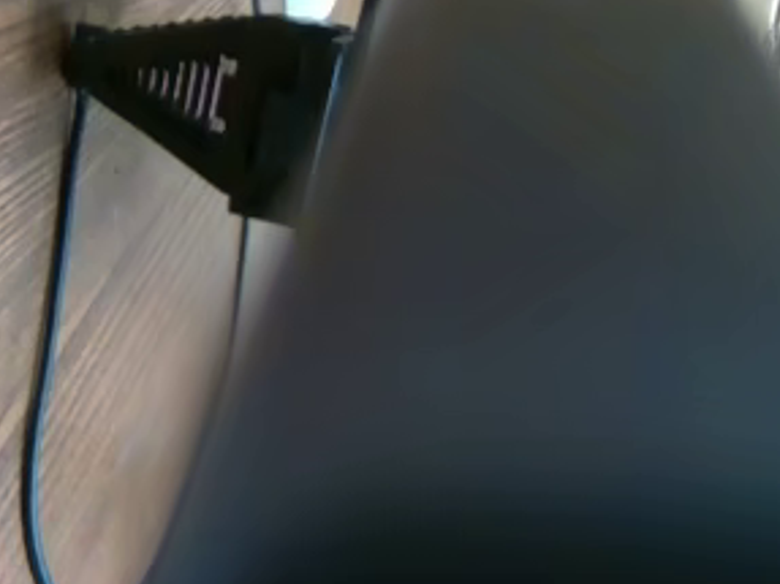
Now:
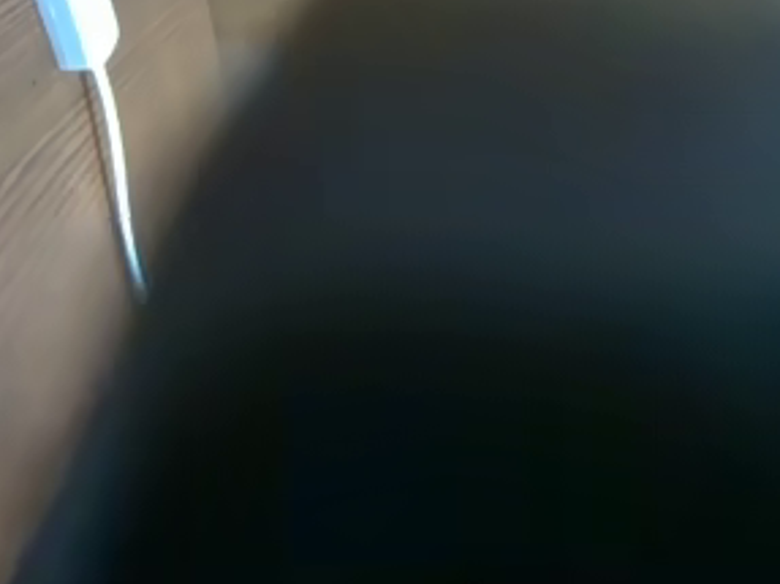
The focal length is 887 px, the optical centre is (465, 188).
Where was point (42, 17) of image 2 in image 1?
out of view
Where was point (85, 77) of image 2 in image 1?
hidden
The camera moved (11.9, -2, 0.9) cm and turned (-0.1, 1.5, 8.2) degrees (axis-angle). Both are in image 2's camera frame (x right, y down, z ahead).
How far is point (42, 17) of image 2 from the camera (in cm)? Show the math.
Same point in image 1: out of view, so can't triangulate
Estimated depth ≈ 57.4 cm
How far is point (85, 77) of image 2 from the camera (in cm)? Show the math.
Same point in image 1: hidden, so can't triangulate
Estimated depth ≈ 63.2 cm
